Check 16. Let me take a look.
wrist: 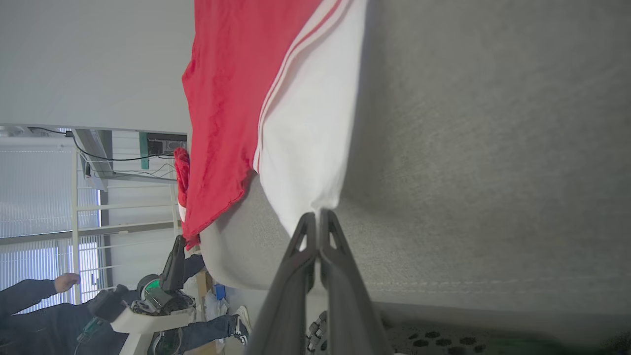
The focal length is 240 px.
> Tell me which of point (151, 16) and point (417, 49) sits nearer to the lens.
Point (417, 49) sits closer.
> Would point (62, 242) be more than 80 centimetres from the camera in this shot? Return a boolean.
true
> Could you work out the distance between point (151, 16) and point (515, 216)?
That's roughly 90.4 centimetres.
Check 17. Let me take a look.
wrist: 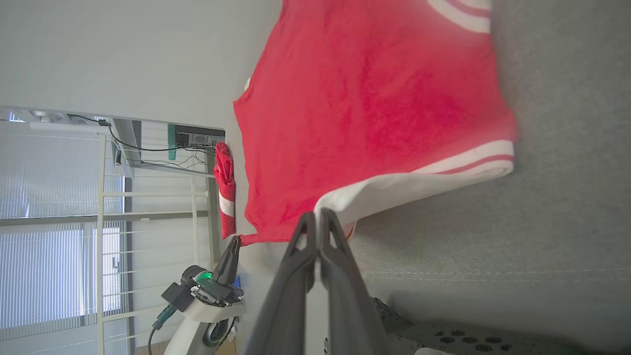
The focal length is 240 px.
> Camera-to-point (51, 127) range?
Depth: 108.4 centimetres.
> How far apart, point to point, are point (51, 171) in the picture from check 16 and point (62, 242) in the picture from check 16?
roughly 61.8 centimetres
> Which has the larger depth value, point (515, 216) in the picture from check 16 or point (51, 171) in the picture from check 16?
I'd go with point (51, 171) in the picture from check 16.
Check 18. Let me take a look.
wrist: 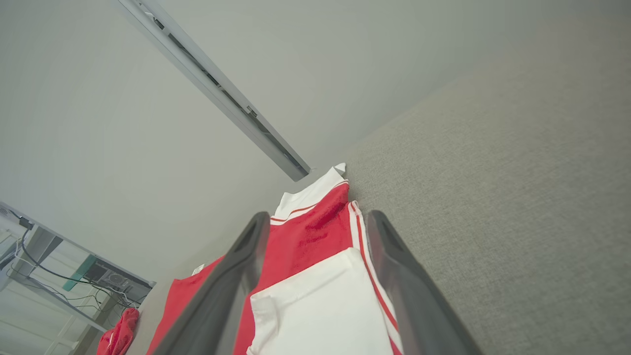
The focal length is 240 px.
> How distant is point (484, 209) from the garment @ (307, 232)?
It's about 16.2 centimetres.
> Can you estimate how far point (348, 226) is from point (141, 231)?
100.2 centimetres
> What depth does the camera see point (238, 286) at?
Roughly 7.4 centimetres.
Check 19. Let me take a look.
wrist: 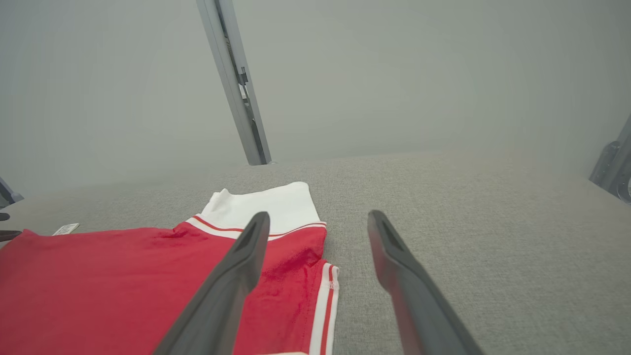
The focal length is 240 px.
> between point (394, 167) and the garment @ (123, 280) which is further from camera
Point (394, 167), it's more distant.
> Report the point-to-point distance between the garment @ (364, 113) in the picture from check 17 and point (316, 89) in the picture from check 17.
8.1 centimetres
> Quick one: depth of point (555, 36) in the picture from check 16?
Approximately 6.2 centimetres.
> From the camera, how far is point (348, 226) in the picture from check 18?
It's roughly 25.1 centimetres from the lens.
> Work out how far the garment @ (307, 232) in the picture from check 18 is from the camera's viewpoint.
Close to 26.5 centimetres.
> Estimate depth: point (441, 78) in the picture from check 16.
The camera is 8.8 centimetres from point (441, 78) in the picture from check 16.
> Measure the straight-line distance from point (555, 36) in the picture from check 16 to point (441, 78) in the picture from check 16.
They're about 3.2 centimetres apart.
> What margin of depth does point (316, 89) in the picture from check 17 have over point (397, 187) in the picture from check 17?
Roughly 11.8 centimetres farther from the camera.
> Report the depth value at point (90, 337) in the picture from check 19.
Close to 17.2 centimetres.
